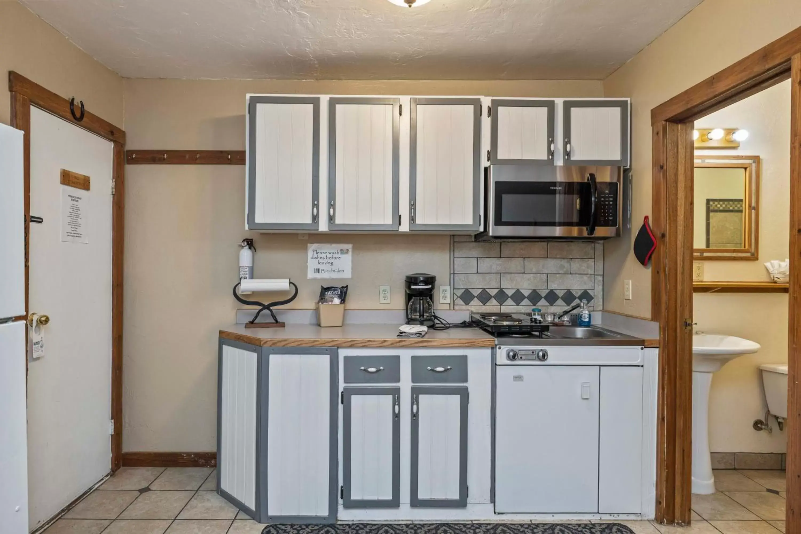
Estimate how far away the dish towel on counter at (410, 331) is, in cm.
235.7
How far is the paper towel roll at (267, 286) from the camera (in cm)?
266.4
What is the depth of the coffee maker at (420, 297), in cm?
273.8
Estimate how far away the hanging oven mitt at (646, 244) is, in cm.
236.9
